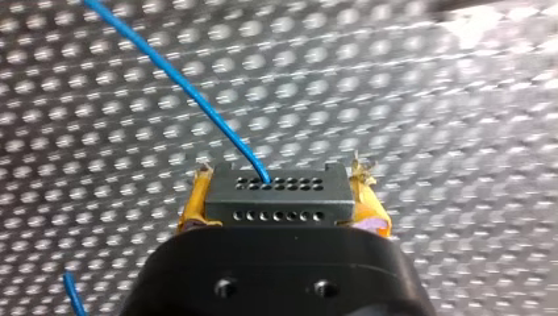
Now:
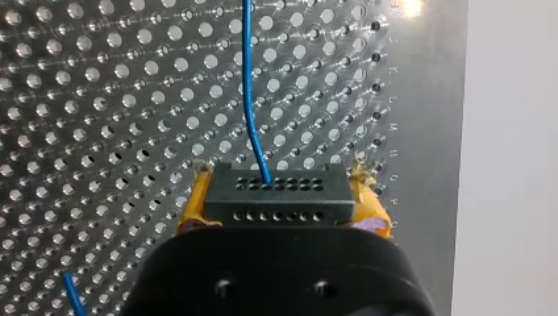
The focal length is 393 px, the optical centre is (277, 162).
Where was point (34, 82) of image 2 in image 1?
[206, 131]
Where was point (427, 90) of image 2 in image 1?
out of view
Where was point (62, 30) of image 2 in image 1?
[240, 83]
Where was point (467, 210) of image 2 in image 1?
out of view
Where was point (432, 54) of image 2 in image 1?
out of view
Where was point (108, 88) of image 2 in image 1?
[276, 139]
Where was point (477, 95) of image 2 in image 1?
out of view
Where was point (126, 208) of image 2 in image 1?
hidden
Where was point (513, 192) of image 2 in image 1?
out of view
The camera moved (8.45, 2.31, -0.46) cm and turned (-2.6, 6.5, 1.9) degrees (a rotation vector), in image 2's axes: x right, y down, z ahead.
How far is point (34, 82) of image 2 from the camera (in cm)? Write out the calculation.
In image 1: (206, 131)
Lens distortion: small
Corrected for the turn = (206, 131) rotated by (2.6, -6.5, -1.9) degrees = (157, 115)
Disparity in x = 157 - 34 = 123 px
Pixels from centre = 157 - 277 = -120 px
Depth = (focal length × move right - pixels from centre × move ahead) / disparity = (393 × 8.45 - (-120) × (-0.46)) / 123 = (3320.85 - 55.2) / 123 = 3265.65 / 123 = 26.6 cm
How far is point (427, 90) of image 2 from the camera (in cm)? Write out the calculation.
In image 1: out of view, so can't triangulate
Estimated depth ≈ 27.7 cm
